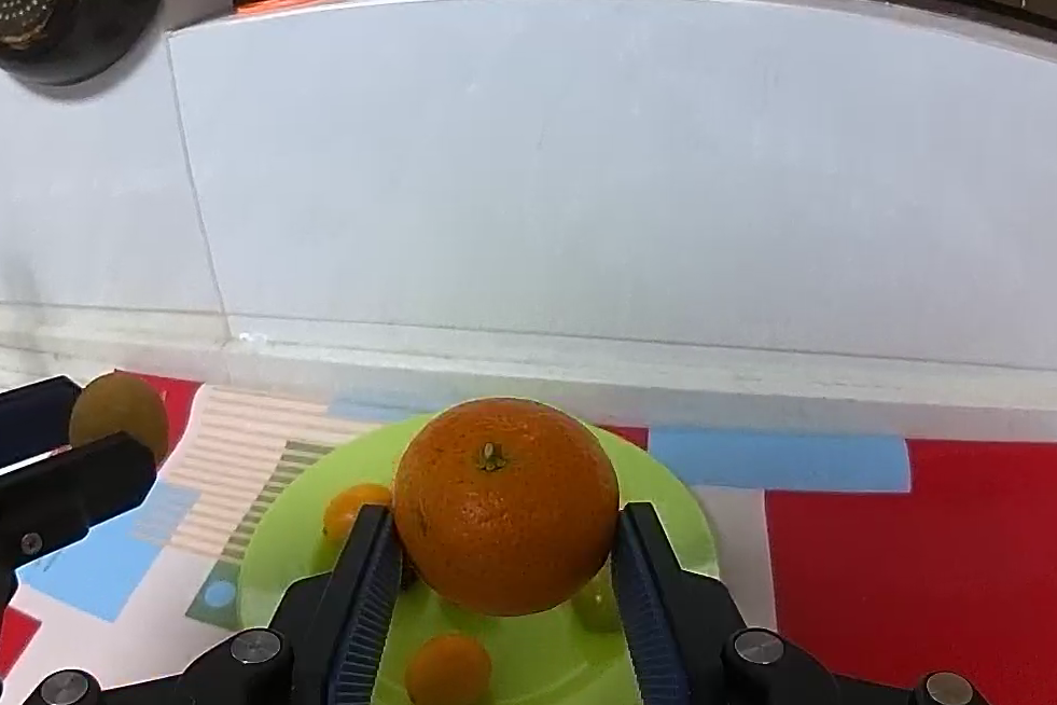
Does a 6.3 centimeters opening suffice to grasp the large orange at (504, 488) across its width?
Yep.

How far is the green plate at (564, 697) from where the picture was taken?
About 23.5 centimeters.

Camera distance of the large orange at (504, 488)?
About 10.4 centimeters.

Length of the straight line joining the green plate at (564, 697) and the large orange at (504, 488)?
About 17.7 centimeters.

